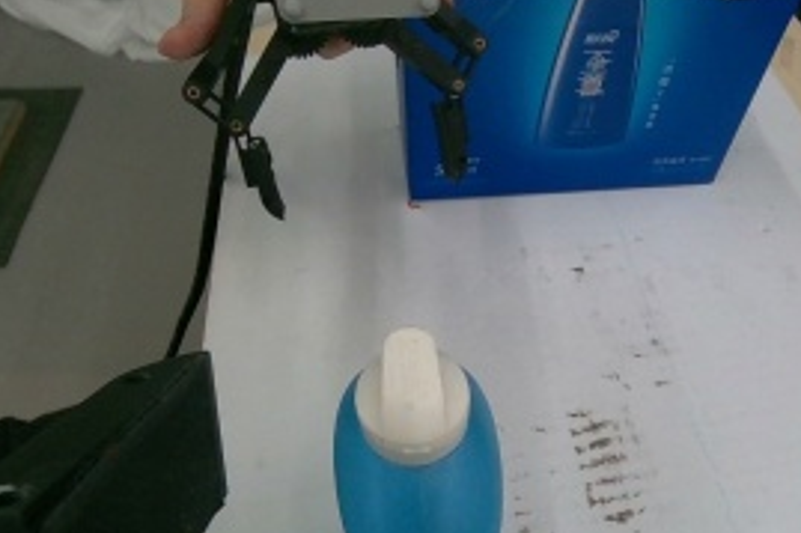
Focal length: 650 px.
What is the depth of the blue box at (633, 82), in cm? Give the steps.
True span ≈ 24.2 cm
Endpoints: (404, 95), (761, 76)
Apparent span = sqrt((761 - 404)^2 + (95 - 76)^2) = 358 px
Depth = focal length * true span / apparent span = 650 * 24.2 / 358 = 43.9 cm
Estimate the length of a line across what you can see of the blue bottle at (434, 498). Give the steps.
True span ≈ 4.9 cm
Endpoints: (342, 509), (501, 491)
Apparent span = sqrt((501 - 342)^2 + (509 - 491)^2) = 160 px
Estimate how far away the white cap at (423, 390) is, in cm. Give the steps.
True span ≈ 3.2 cm
Endpoints: (372, 442), (452, 362)
Apparent span = sqrt((452 - 372)^2 + (442 - 362)^2) = 113 px
Depth = focal length * true span / apparent span = 650 * 3.2 / 113 = 18.4 cm
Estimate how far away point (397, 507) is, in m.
0.186
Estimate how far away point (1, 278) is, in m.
1.292
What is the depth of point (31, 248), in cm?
134.1
